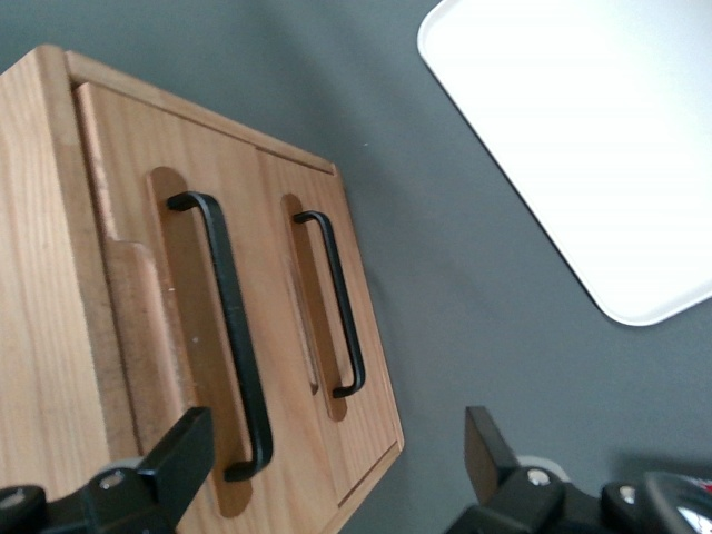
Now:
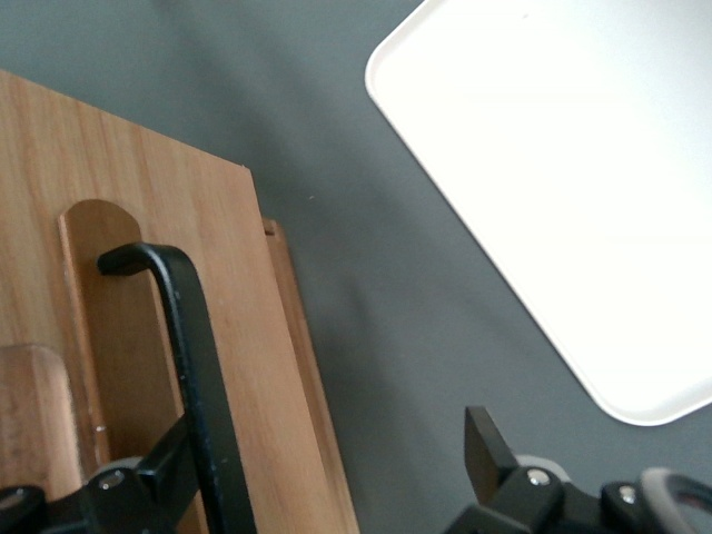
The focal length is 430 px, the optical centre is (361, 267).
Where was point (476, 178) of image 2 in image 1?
[510, 127]
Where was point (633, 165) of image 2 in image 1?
[641, 115]
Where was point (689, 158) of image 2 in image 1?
[687, 110]
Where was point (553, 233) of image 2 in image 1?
[571, 172]
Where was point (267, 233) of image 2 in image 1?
[330, 173]
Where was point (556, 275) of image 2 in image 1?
[572, 206]
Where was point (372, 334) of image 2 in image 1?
[416, 258]
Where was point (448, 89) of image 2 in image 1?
[489, 51]
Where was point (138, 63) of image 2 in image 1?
[210, 26]
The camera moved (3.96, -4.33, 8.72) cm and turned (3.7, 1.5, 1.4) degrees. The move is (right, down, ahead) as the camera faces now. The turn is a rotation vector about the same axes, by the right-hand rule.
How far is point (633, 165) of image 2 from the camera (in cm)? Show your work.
Match in image 1: (641, 115)
Lens distortion: small
Corrected for the turn = (641, 115) rotated by (-3.7, -1.5, -1.4) degrees = (616, 141)
Parallax in y = 141 - 165 = -24 px
Pixels from centre = 141 - 267 = -126 px
Depth = (focal length × move down - pixels from centre × move ahead) / parallax = (430 × (-4.33) - (-126) × 8.72) / (-24) = (-1861.9 - (-1098.72)) / (-24) = -763.18 / (-24) = 31.8 cm
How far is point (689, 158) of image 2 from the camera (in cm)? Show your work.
Match in image 1: (687, 110)
Lens distortion: small
Corrected for the turn = (687, 110) rotated by (-3.7, -1.5, -1.4) degrees = (660, 136)
Parallax in x = 660 - 689 = -29 px
Pixels from centre = 660 - 361 = 299 px
Depth = (focal length × move right - pixels from centre × move ahead) / parallax = (430 × 3.96 - 299 × 8.72) / (-29) = (1702.8 - 2607.28) / (-29) = -904.48 / (-29) = 31.2 cm
